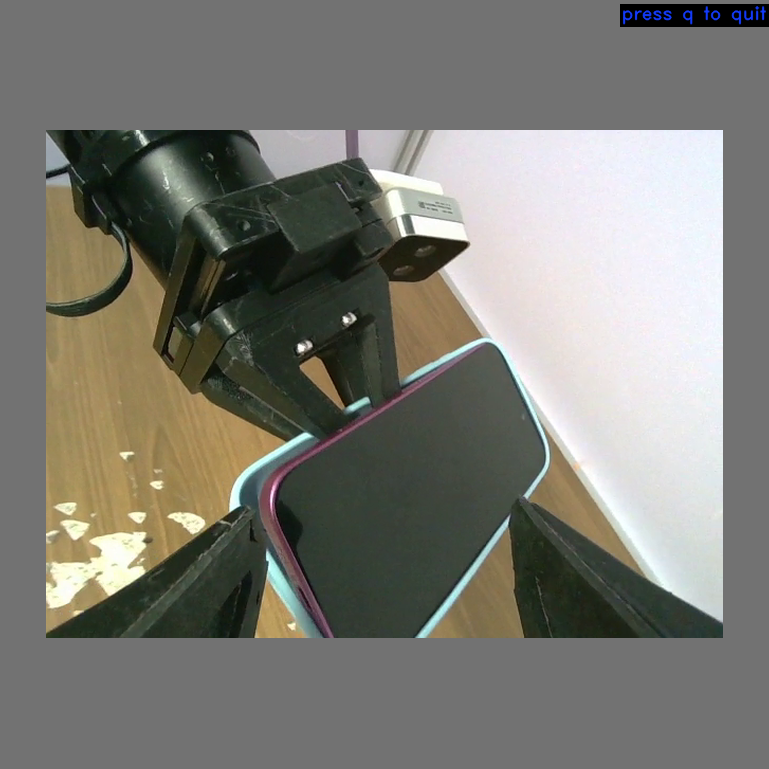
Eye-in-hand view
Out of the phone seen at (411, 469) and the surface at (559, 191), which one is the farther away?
surface at (559, 191)

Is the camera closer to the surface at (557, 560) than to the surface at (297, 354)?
Yes

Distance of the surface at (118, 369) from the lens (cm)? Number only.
37

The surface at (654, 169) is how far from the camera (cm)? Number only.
41

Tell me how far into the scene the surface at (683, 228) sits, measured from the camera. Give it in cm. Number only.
40

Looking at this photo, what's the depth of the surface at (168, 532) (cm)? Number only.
31

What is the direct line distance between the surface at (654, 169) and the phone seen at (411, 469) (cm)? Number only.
44

